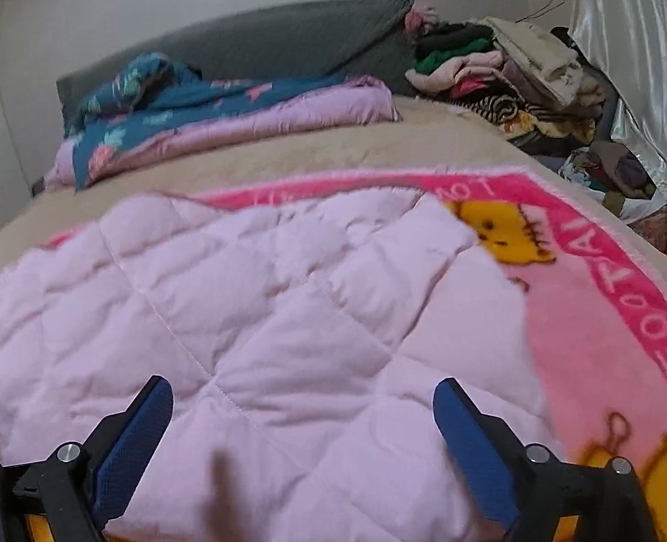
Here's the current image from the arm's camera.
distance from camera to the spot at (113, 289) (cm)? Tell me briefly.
Close to 18.6 cm.
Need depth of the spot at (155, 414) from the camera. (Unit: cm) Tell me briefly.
I'd estimate 9.3 cm.
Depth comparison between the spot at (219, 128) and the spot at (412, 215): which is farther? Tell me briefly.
The spot at (219, 128) sits farther back.
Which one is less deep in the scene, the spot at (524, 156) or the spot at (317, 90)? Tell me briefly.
the spot at (524, 156)
